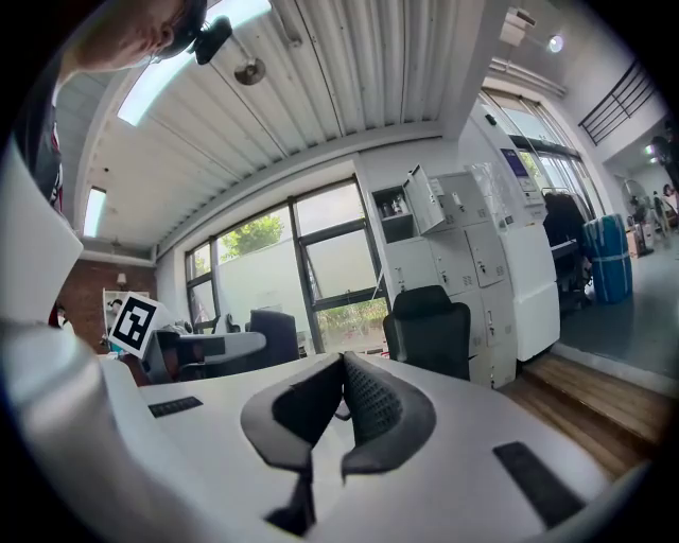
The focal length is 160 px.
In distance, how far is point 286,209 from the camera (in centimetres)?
218.6

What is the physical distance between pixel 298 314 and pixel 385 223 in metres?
1.514

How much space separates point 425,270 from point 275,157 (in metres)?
2.182

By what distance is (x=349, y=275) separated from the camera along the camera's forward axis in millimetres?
1999

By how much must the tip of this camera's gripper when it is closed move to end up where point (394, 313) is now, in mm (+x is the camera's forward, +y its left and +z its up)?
(881, -337, -190)

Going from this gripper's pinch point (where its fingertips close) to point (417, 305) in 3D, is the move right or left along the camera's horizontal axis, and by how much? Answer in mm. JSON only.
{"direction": "right", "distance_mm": 470}

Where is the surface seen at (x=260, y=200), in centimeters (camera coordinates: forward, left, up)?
(203.1, 116.2, 105.7)

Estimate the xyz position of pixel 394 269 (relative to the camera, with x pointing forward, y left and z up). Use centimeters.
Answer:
(108.4, -35.8, 3.7)

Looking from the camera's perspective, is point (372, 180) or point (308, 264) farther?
point (308, 264)

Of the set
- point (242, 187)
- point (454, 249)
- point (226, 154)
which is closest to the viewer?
point (454, 249)

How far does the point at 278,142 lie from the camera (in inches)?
59.54

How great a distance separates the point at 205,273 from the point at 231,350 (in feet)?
11.028

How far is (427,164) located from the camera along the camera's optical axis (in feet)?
5.032

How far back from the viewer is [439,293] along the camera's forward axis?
0.860m

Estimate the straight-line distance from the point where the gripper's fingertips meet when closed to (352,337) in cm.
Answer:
193.2

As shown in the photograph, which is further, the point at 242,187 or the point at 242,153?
the point at 242,187

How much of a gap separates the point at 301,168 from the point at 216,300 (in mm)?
2478

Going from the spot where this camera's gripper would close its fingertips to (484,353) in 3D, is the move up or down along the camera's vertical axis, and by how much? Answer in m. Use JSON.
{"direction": "down", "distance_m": 0.533}

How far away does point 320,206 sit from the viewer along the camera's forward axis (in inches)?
83.14

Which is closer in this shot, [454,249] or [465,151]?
[454,249]

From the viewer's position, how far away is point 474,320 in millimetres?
938

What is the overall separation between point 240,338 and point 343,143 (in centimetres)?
221.1

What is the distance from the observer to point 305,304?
1939mm

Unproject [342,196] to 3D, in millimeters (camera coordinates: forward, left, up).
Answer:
(2059, 2, 1067)

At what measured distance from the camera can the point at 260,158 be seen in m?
1.664

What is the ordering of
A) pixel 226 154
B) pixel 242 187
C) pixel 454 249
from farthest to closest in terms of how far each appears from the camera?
1. pixel 242 187
2. pixel 226 154
3. pixel 454 249

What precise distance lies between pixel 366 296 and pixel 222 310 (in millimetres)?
2397
